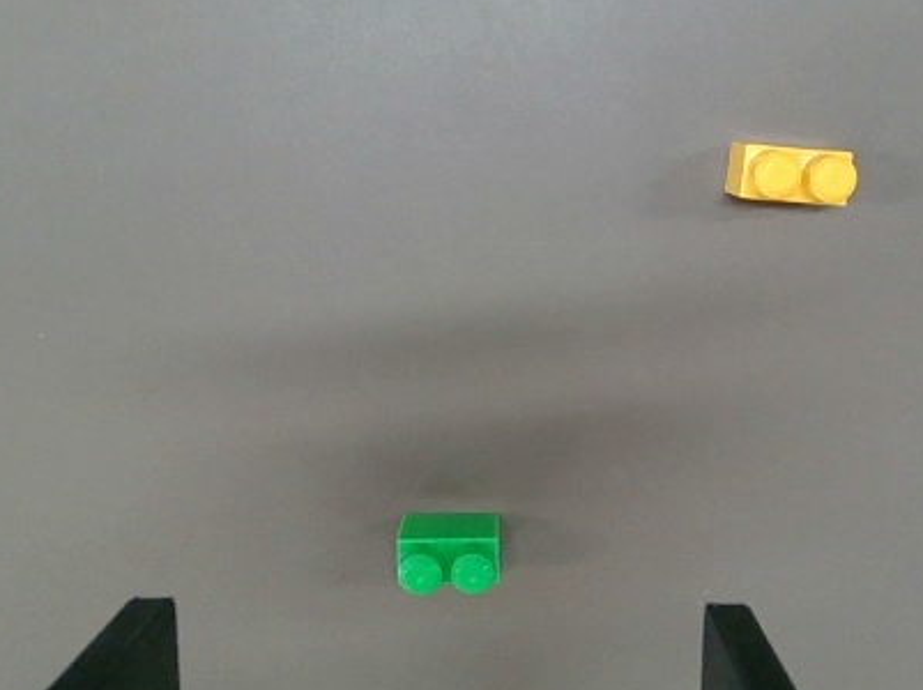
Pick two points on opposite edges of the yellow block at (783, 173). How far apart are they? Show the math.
Actual span ≈ 7.3 cm
Opposite edges: (727, 169), (858, 180)
Span in pixels = √((858 - 727)² + (180 - 169)²) = 131 px
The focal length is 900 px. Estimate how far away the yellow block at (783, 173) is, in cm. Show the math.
Depth = focal length × actual span / span in pixels = 900 × 7.3 / 131 = 50.2 cm
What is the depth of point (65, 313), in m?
0.557
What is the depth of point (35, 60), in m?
0.528
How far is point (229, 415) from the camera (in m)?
0.571
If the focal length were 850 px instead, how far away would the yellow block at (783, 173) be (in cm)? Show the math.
Depth = focal length × actual span / span in pixels = 850 × 7.3 / 131 = 47.4 cm
